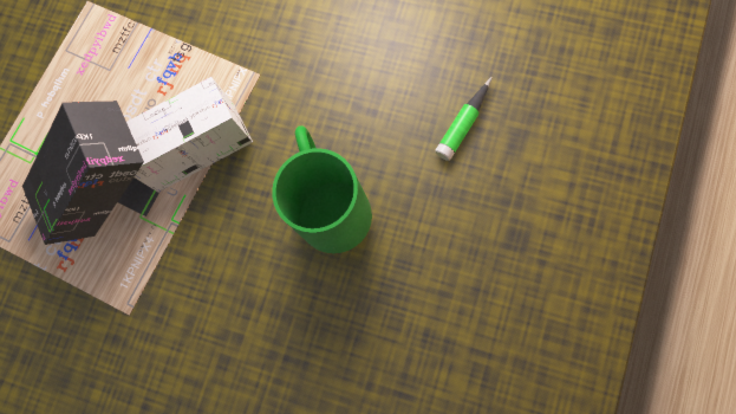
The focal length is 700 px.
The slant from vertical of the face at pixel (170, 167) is 0 deg.
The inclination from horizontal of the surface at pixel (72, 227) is 90 deg.
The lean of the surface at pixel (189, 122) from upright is 90 deg.
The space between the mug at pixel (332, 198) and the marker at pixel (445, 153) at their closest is 7.6 cm.
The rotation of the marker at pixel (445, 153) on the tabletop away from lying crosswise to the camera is 57 deg.
